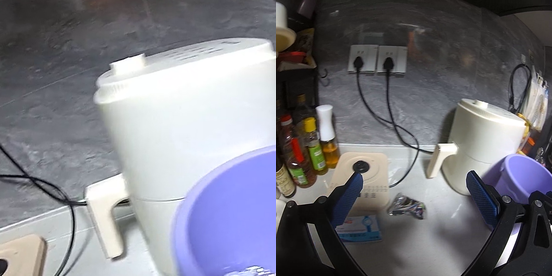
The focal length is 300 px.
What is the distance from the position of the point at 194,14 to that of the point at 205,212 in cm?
35.0

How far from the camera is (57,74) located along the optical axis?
0.461 metres

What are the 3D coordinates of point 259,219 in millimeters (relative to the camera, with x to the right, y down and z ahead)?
(118, 74, 264)

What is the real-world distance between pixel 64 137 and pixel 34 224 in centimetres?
17.6

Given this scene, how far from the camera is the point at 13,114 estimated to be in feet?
1.537

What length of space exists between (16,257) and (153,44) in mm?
426

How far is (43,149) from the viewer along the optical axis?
1.620 feet

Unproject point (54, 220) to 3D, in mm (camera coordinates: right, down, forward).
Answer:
(-154, 147, 521)

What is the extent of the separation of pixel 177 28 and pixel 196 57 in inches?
8.11

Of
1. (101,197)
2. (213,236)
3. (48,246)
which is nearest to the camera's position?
(213,236)

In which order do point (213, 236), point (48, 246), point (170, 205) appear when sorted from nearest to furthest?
point (213, 236), point (170, 205), point (48, 246)

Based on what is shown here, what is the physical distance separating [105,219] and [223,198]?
0.616ft

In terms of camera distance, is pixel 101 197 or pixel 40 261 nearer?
pixel 101 197

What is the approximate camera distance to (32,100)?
467mm

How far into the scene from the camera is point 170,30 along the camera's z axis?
46.0cm

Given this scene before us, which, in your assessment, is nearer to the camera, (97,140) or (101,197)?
(101,197)

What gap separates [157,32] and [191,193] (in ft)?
1.029

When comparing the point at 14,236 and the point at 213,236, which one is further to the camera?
the point at 14,236

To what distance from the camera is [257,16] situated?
463 millimetres

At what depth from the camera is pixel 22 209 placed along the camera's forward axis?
52.2 centimetres

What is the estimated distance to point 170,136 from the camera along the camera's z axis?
0.263m

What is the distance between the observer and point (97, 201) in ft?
1.214

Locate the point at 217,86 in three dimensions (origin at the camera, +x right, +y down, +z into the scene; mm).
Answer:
(68, -46, 250)
